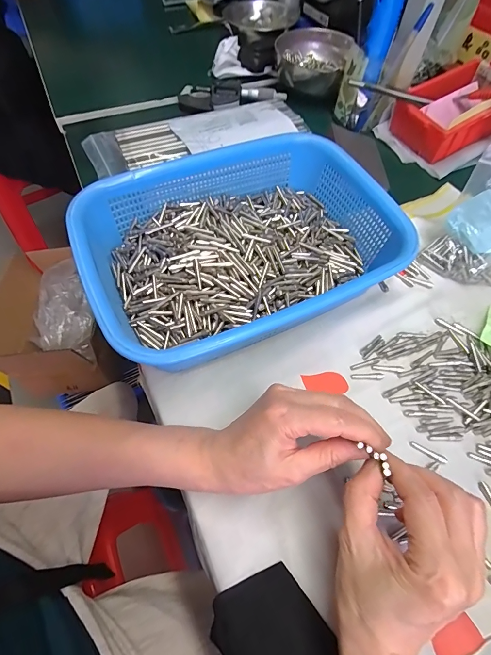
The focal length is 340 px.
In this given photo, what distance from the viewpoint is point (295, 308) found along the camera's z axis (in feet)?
0.871

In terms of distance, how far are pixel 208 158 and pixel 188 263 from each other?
12.1 cm

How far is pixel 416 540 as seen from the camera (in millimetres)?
178

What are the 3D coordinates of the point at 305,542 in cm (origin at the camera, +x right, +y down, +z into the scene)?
(4.4, 15.7, 25.1)

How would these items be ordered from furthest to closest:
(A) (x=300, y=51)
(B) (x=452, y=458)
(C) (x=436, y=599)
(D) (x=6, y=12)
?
(D) (x=6, y=12) → (A) (x=300, y=51) → (B) (x=452, y=458) → (C) (x=436, y=599)

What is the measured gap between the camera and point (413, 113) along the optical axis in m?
0.446

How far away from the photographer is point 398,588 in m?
0.175

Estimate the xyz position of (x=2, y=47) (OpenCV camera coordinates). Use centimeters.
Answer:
(-54.2, -62.4, 76.4)

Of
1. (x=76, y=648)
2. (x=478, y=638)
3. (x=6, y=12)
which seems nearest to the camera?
(x=478, y=638)

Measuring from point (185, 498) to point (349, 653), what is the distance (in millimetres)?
136

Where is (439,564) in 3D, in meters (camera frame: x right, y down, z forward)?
(0.094, 0.115, 0.167)

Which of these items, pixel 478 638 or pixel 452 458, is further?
pixel 452 458

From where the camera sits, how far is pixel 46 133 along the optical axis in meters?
0.952

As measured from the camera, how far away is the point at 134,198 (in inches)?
13.57

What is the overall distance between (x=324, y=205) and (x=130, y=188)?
8.53 inches

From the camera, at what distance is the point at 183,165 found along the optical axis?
347mm

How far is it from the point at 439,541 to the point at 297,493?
0.361 feet

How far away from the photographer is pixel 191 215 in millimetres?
349

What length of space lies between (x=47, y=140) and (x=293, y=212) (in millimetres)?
937

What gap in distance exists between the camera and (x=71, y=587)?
1.176 feet

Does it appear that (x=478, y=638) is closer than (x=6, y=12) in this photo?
Yes

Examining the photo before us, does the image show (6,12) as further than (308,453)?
Yes

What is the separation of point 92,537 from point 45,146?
3.393 ft
